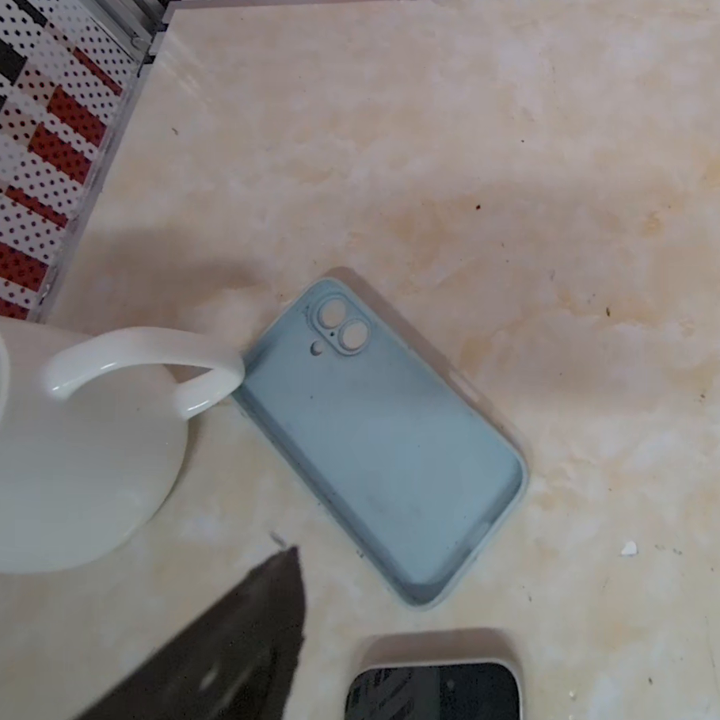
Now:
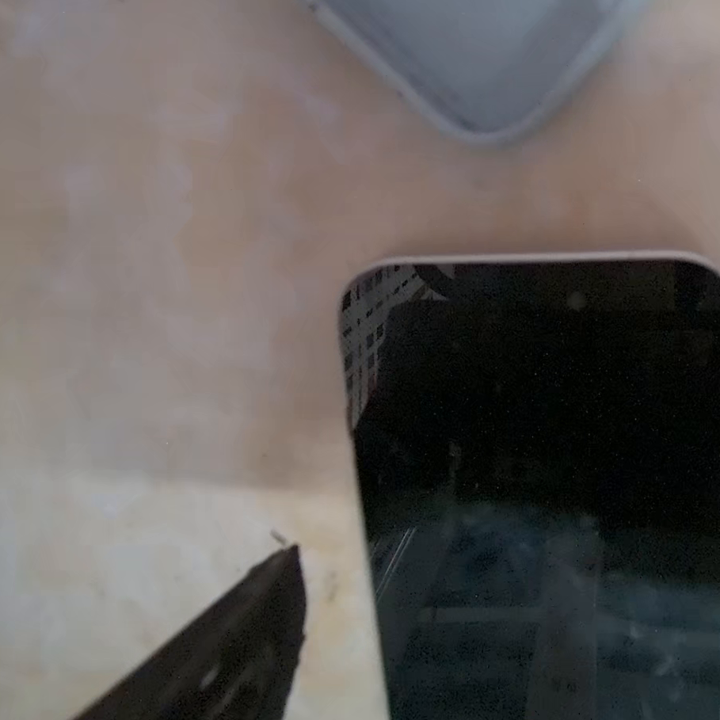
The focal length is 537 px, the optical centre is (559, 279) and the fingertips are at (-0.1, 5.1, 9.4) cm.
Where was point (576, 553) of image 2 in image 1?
out of view
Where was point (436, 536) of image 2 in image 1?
out of view
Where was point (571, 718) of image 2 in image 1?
out of view
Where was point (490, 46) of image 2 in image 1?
[427, 566]
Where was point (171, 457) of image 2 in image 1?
out of view
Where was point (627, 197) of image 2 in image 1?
[479, 632]
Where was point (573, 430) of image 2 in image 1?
out of view
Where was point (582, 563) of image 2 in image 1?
out of view
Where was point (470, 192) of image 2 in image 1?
[412, 631]
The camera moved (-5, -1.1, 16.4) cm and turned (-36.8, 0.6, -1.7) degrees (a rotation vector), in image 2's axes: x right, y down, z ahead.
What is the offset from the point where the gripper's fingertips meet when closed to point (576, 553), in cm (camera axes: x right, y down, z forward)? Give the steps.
Match in image 1: out of view, so can't triangulate
Depth ≈ 11.1 cm
Right of the camera ≈ 0.3 cm
Down from the camera ≈ 5.3 cm
From the fingertips = (right, down, depth) - fingertips = (0.3, 5.3, 11.1) - (-0.1, 5.1, 9.4) = (0.4, 0.2, 1.7) cm
Between the fingers? maybe
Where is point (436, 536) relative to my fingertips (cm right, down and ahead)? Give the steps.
Match in image 1: out of view, so can't triangulate
Depth ≈ 11.2 cm
Right of the camera ≈ -2.6 cm
Down from the camera ≈ 5.0 cm
From the fingertips = (right, down, depth) - fingertips = (-2.6, 5.0, 11.2) - (-0.1, 5.1, 9.4) = (-2.5, -0.1, 1.8) cm
Between the fingers? no
